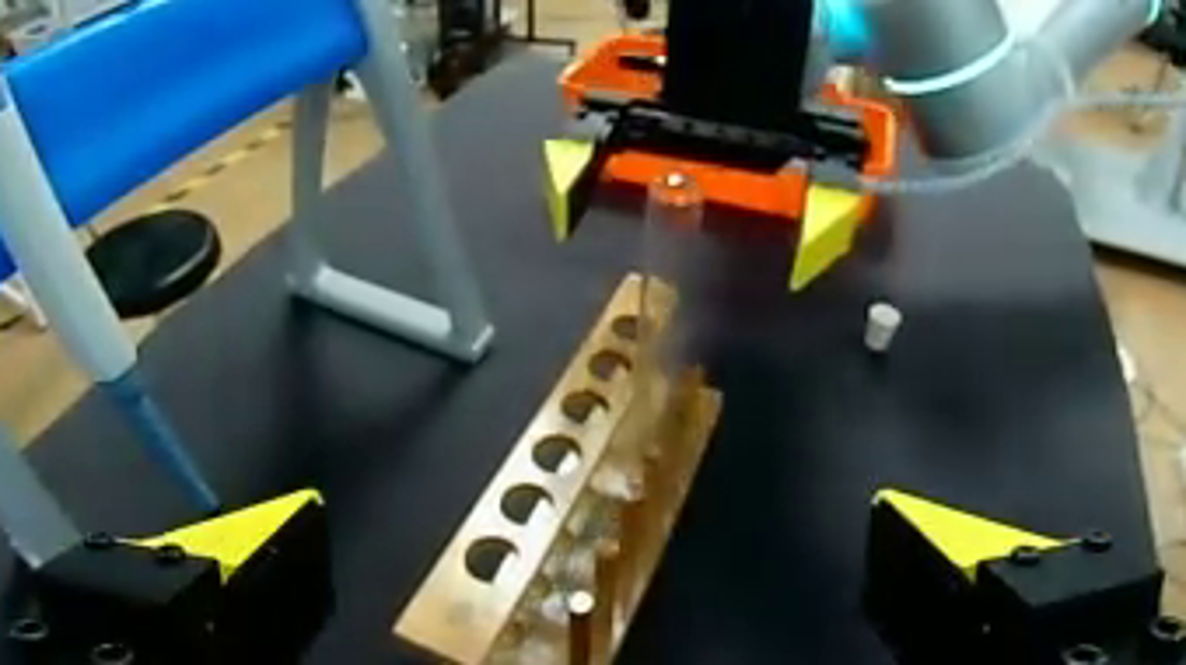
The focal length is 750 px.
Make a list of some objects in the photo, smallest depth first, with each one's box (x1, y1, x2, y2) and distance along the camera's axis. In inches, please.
1. orange plastic tray: [560, 35, 899, 220]; 28.0 in
2. black round stool: [87, 210, 220, 318]; 46.5 in

